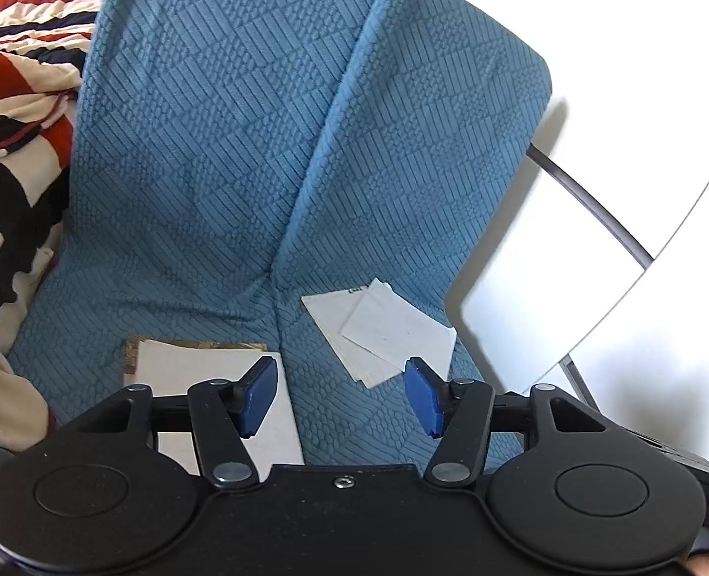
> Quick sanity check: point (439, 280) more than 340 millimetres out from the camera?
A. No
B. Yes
B.
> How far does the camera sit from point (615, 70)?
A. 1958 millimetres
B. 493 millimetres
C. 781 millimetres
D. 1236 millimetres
B.
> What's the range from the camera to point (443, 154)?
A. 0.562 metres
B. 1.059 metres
A.
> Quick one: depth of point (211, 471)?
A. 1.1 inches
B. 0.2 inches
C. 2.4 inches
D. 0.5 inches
C.
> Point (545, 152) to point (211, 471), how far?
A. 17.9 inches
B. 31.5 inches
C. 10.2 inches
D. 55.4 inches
B.
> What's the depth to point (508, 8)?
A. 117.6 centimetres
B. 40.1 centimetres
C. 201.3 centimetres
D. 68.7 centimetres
D.
